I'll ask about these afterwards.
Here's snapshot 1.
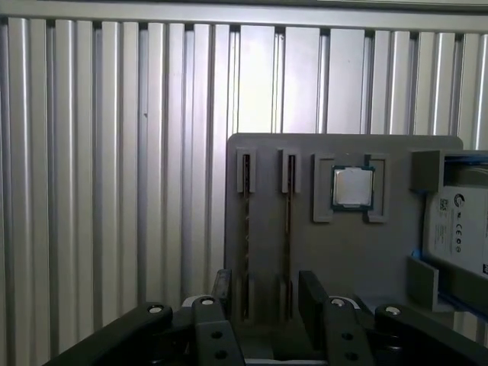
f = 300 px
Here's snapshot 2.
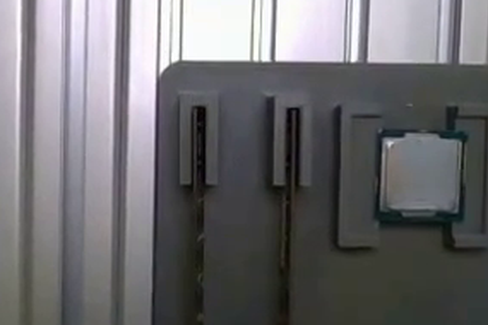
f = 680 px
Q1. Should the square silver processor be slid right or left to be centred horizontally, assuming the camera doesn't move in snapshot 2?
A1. left

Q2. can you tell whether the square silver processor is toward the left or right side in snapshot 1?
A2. right

